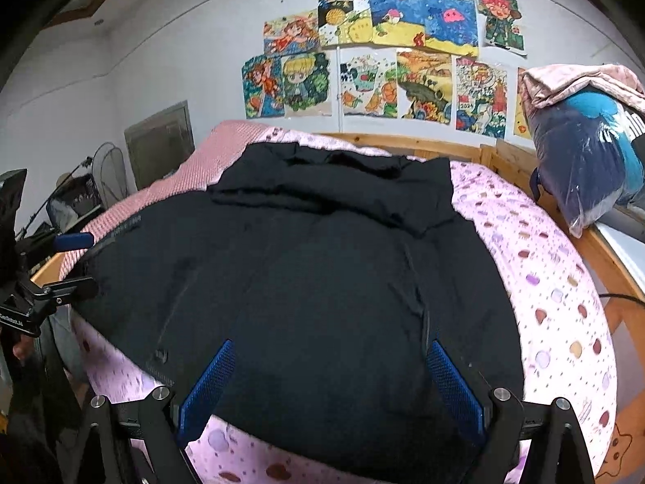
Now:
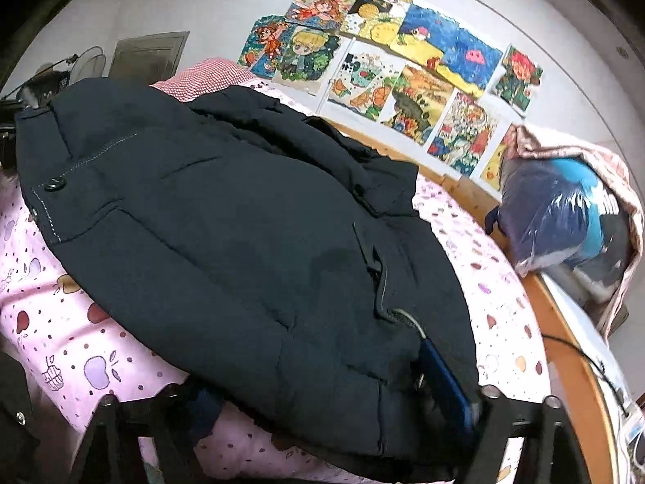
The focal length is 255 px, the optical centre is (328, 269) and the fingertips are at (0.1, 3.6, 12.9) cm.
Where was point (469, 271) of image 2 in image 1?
[516, 264]
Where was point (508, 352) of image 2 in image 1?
[561, 342]
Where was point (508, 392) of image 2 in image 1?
[561, 384]
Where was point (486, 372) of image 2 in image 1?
[537, 370]
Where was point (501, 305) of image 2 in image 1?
[551, 292]
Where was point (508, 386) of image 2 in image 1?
[563, 377]
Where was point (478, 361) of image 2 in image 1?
[527, 363]
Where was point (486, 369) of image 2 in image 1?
[537, 368]
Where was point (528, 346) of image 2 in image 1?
[584, 326]
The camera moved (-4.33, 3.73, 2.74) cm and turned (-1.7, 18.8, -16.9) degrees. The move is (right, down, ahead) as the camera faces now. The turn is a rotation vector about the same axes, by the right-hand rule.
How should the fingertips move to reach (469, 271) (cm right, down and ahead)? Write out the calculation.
Match in image 1: (516, 264)
Lens distortion: too large to triangulate
Depth by eye ~ 28.1 cm
Right of the camera ~ 17.4 cm
Down from the camera ~ 0.2 cm
Offset = (right, down, depth) - fingertips = (17.4, 0.2, 28.1) - (0.1, 3.6, 12.9) = (17.3, -3.4, 15.2) cm
Is that point where the fingertips would close? no
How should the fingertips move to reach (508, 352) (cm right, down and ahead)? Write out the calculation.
Match in image 1: (561, 342)
Lens distortion: too large to triangulate
Depth by eye ~ 19.3 cm
Right of the camera ~ 17.7 cm
Down from the camera ~ 8.1 cm
Offset = (right, down, depth) - fingertips = (17.7, 8.1, 19.3) - (0.1, 3.6, 12.9) = (17.6, 4.5, 6.4) cm
Is that point where the fingertips would close? no
